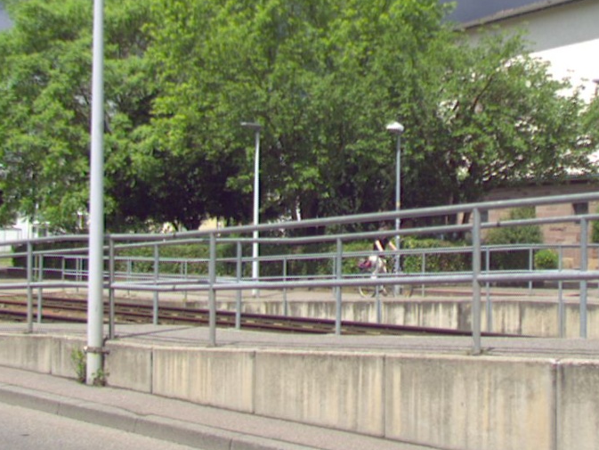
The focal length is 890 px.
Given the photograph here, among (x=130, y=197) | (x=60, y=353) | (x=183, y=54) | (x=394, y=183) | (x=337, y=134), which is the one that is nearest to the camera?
(x=60, y=353)

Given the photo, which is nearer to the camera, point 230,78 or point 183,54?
point 230,78

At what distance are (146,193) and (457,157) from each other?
13.0m

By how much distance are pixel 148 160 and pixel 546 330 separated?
726 inches

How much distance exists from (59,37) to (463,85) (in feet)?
49.1

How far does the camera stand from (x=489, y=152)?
71.9 ft

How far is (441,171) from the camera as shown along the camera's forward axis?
82.2 ft

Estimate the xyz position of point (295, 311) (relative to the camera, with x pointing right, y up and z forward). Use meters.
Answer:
(-0.08, -1.72, 18.27)

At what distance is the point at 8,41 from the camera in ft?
98.2

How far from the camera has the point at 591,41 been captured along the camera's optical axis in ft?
154

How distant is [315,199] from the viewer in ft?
81.4

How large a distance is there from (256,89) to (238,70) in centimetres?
85

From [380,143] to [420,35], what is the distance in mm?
5754

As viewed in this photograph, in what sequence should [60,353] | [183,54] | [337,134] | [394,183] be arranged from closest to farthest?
[60,353] < [337,134] < [394,183] < [183,54]

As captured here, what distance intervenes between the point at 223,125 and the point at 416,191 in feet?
20.2

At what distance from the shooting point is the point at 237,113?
74.5ft

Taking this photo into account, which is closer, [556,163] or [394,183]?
[556,163]

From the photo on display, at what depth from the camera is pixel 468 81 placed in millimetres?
22595

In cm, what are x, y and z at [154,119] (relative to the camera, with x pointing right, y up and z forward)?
(-507, 360, 3119)

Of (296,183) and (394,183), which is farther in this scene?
(394,183)

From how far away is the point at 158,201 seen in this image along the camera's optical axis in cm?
3032

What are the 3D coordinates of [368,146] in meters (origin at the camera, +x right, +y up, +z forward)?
(1.75, 1.91, 22.23)

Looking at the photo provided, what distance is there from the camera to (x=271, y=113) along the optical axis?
24.4m
